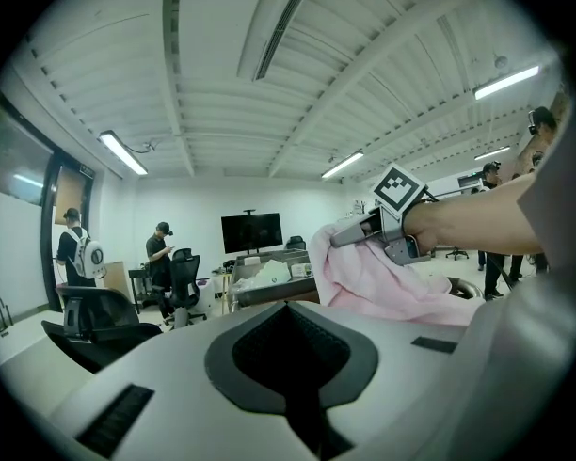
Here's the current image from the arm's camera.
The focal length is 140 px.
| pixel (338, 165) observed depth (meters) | 2.73 |
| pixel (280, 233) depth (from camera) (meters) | 3.03 |
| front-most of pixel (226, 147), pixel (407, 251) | pixel (407, 251) |
